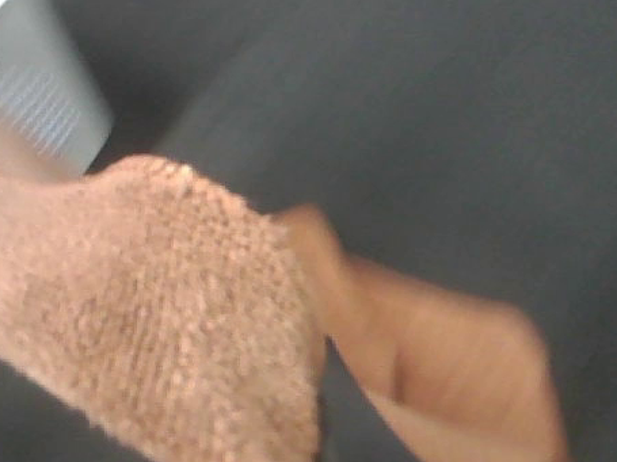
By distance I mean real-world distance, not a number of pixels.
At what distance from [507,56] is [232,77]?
0.239m

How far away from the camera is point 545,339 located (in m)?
0.453

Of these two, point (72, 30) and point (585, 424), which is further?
point (72, 30)

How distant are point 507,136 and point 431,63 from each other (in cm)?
9.8

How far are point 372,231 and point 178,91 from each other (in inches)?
9.09

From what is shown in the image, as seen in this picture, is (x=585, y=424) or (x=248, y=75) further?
(x=248, y=75)

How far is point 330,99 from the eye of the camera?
1.904 feet

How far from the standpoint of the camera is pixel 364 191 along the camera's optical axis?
0.530 m

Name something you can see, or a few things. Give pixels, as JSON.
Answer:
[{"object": "towel", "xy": [149, 332]}]

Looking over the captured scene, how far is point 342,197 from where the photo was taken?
0.529 metres

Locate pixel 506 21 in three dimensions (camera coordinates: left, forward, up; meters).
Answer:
(-0.174, 0.602, 0.185)

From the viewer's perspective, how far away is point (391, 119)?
1.842 feet

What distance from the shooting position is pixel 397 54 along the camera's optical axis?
597 mm

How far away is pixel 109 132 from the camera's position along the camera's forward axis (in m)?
0.600

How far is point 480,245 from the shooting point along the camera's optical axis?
0.494 m

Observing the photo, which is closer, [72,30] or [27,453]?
[27,453]

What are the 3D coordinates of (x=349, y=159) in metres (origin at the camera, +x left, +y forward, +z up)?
(-0.033, 0.546, 0.058)

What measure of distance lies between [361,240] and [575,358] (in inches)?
6.38
